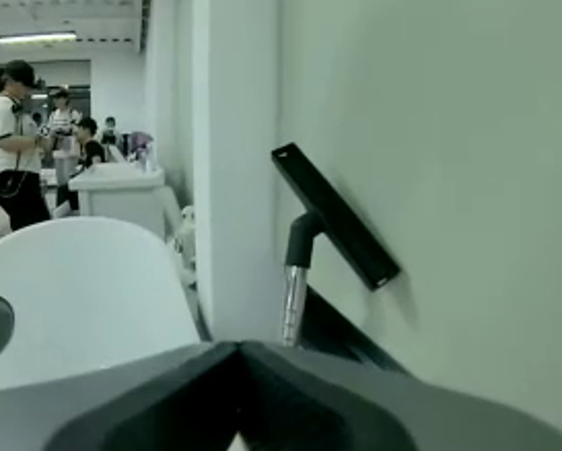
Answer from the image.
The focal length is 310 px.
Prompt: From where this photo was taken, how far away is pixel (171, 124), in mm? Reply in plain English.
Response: Seen from the camera, pixel (171, 124) lies at a depth of 2217 mm.

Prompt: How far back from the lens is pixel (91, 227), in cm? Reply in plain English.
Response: Pixel (91, 227) has a depth from the camera of 113.0 cm.

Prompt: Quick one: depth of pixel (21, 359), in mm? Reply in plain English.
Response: Along the camera's viewing axis, pixel (21, 359) is 746 mm out.

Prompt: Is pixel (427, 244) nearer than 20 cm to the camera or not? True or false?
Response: false

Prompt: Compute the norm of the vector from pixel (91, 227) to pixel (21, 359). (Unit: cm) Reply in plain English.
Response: Going straight from pixel (91, 227) to pixel (21, 359) covers 56.9 cm.

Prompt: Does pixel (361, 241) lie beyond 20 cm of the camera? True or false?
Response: true

